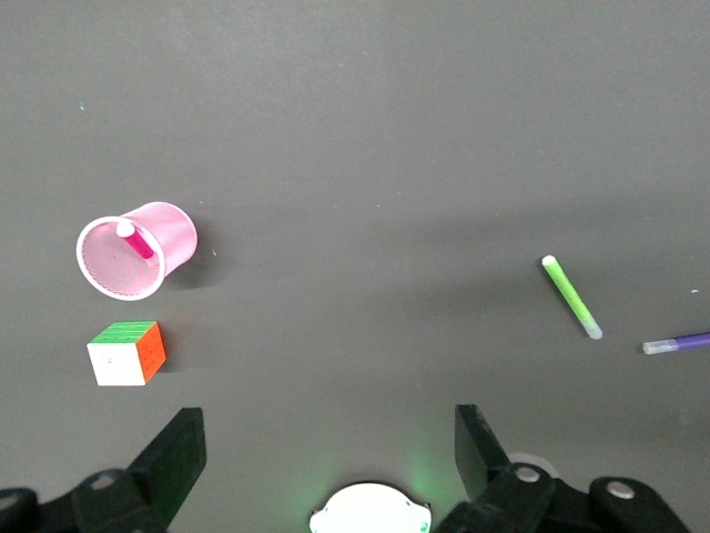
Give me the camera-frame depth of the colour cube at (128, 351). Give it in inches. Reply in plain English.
The depth of the colour cube at (128, 351) is 20.2 inches.
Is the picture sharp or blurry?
Mostly sharp
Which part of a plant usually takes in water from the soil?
The roots
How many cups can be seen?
There is one cup.
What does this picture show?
A robot gripper is over a grey surface with a pink cup on its side holding a pink marker, a colourful cube, and a green and a purple marker lying loose.
